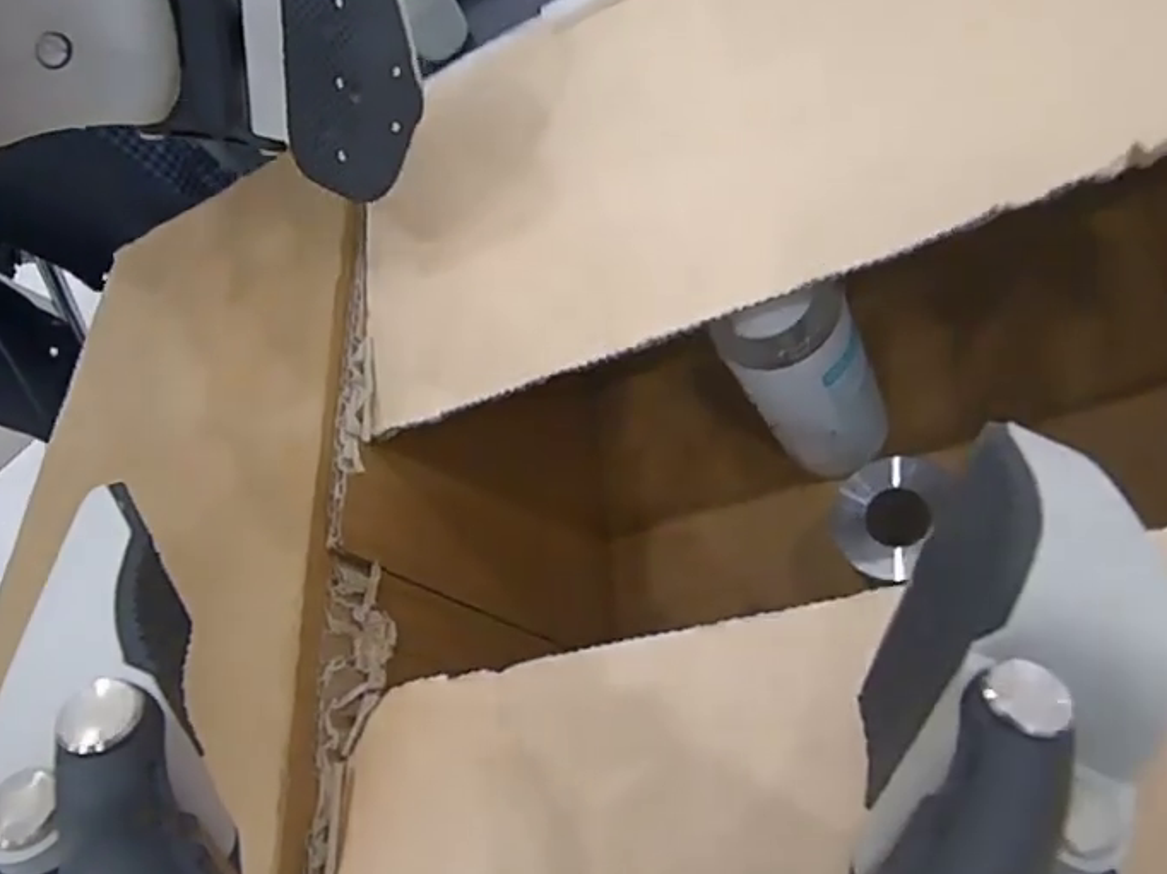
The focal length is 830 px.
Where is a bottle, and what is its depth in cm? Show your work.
Location: (799, 361)
Opposite edges: (757, 407), (870, 362)
Apparent span = √((870 - 757)² + (407 - 362)²) = 122 px
Real span ≈ 3.6 cm
Distance from the camera = focal length · real span / apparent span = 830 · 3.6 / 122 = 24.5 cm
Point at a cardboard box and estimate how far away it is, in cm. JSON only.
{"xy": [654, 724], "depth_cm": 14.7}
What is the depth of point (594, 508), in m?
0.327
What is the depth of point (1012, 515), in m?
0.085
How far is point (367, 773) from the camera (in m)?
0.175
